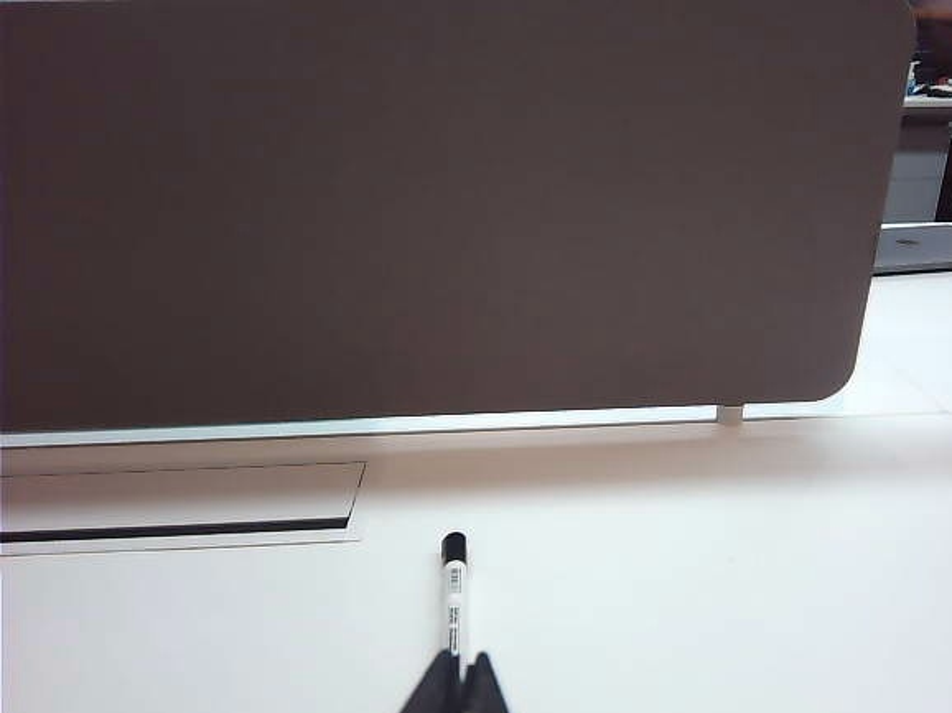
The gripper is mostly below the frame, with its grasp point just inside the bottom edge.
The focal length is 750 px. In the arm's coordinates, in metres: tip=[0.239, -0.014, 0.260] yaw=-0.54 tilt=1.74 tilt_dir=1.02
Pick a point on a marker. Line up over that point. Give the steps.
Marker: pixel (453, 590)
Where the gripper would land: below the image
Offset right in the image ≈ -0.047 m
Offset up in the image ≈ 0.300 m
Image right, in the arm's axes = (cos(yaw), sin(yaw)) = (cos(-0.54), sin(-0.54)) = (0.858, -0.514)
Image up, in the arm's axes = (-sin(yaw), cos(yaw)) = (0.514, 0.858)
Move = offset right * image right + offset up * image up = -0.047 * (0.858, -0.514) + 0.300 * (0.514, 0.858) = (0.114, 0.282) m
Goal = tip + move = (0.239, -0.014) + (0.114, 0.282) = (0.353, 0.268) m
Distance to move = sqrt(0.114^2 + 0.282^2) = 0.304 m
Lined up before the move (within 0.02 m)? 0.304 >= 0.02, so no
